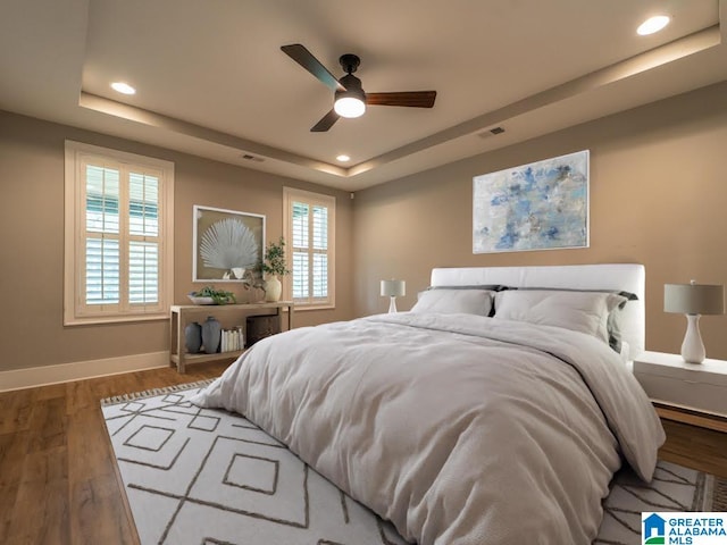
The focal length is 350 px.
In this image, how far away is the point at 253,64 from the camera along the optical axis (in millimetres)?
2666

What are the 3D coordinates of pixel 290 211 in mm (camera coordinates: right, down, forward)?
(-1069, -887, 5098)

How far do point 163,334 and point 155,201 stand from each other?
153 cm

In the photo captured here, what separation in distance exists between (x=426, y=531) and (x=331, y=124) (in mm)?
2778

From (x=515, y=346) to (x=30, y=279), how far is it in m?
4.19

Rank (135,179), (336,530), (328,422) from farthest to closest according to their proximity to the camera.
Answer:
(135,179) > (328,422) > (336,530)

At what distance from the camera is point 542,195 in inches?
140

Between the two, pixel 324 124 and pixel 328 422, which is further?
pixel 324 124

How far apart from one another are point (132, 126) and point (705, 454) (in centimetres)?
514

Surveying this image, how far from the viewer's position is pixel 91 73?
2766 mm

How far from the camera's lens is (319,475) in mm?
1768

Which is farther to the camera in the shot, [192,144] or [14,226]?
[192,144]

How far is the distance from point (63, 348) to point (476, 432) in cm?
401

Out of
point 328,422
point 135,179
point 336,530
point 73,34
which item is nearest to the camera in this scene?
point 336,530

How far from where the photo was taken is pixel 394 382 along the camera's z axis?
1533mm

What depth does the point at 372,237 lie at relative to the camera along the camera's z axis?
5504mm

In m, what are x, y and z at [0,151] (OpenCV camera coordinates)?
(-3.26, -1.09, 3.14)

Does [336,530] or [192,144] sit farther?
[192,144]

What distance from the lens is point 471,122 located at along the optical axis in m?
3.55

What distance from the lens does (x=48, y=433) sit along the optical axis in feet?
7.48

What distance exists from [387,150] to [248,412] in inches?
135

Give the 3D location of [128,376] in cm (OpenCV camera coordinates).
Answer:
(-243, 108, 362)

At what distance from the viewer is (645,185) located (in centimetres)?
296
